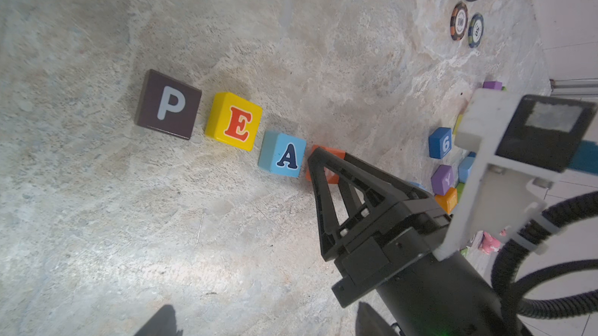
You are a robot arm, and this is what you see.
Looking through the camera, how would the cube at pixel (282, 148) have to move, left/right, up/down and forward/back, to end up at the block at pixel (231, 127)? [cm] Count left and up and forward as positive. +3.3, +1.0, -2.8
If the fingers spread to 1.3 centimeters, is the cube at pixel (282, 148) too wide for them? yes
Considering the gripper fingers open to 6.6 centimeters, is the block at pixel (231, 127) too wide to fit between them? no
